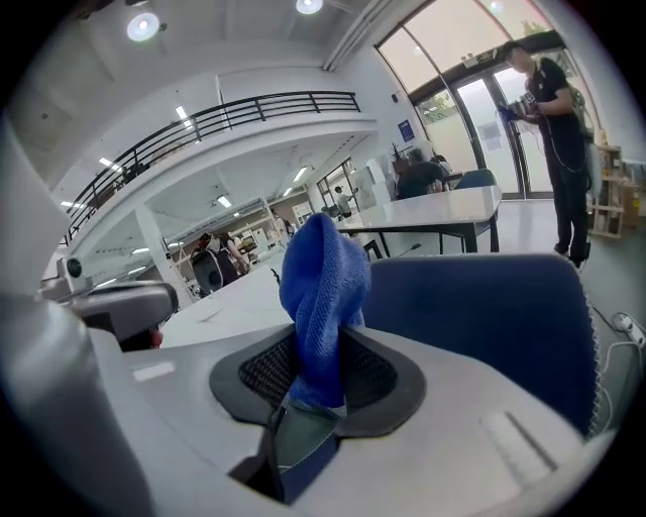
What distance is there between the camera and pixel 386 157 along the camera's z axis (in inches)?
131.00

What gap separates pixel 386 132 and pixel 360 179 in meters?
1.468

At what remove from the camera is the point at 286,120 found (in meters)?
2.301

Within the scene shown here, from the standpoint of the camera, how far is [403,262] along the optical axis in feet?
0.602

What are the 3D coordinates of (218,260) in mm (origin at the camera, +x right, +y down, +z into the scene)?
(-1043, 66, 1372)

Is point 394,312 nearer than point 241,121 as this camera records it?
Yes

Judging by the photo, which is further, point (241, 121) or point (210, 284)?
point (241, 121)

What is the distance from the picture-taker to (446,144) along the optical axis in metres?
2.278

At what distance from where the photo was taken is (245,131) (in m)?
2.066

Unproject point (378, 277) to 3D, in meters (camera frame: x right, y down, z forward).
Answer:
(0.080, 0.034, 0.207)

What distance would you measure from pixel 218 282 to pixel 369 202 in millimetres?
4258

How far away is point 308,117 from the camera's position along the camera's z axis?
8.046 ft

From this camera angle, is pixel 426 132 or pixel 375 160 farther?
pixel 375 160

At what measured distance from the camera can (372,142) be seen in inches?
140.48

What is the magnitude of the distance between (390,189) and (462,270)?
4.059m

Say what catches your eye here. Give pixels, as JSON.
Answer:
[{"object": "blue cloth", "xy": [324, 279]}]

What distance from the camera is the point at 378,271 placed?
20.9 centimetres

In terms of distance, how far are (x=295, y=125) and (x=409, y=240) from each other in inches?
116.71
